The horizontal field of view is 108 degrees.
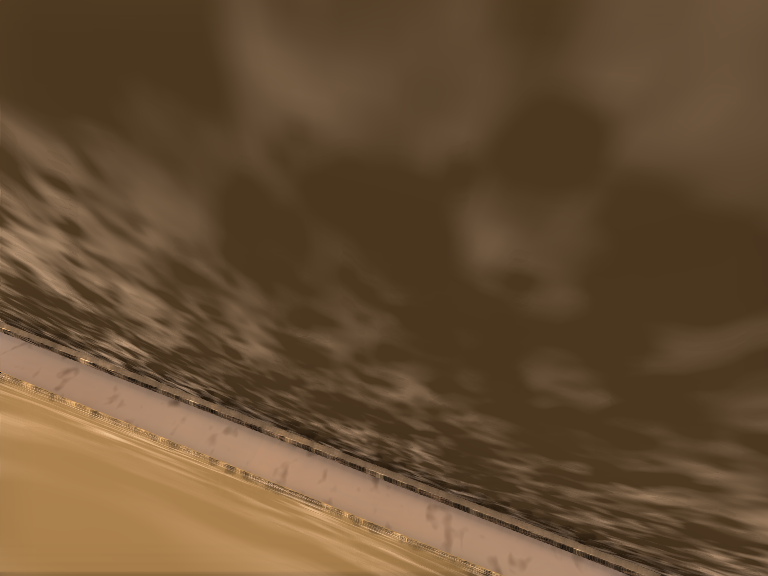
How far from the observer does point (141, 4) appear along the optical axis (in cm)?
6.6

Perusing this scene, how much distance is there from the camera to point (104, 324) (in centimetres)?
32.5

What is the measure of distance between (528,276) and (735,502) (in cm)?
22.8

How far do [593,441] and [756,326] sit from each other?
120mm

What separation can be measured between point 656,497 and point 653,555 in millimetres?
292

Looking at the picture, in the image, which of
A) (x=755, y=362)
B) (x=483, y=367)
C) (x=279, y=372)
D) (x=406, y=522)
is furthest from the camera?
(x=406, y=522)

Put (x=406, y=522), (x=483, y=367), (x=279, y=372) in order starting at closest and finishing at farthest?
(x=483, y=367), (x=279, y=372), (x=406, y=522)

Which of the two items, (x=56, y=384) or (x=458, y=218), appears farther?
(x=56, y=384)

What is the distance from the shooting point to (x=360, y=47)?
59mm

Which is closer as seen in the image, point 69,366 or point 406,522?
point 406,522

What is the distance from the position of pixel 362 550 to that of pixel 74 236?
230 mm

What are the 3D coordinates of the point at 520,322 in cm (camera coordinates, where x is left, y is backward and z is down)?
(-5.2, -10.8, 1.3)

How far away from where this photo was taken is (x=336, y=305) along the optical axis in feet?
0.459

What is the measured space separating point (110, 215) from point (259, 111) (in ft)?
0.399

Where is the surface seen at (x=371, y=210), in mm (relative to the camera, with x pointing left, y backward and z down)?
(4, -90, -25)

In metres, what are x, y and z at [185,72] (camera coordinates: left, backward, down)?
(0.053, -0.075, -0.057)

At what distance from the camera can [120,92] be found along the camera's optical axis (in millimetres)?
86

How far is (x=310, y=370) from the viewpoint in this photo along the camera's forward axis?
226 mm

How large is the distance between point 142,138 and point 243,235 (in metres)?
0.044

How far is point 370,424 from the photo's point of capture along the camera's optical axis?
299 mm

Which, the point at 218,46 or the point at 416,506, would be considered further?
the point at 416,506

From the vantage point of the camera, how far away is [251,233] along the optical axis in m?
0.117

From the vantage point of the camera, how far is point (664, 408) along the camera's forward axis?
0.399 ft
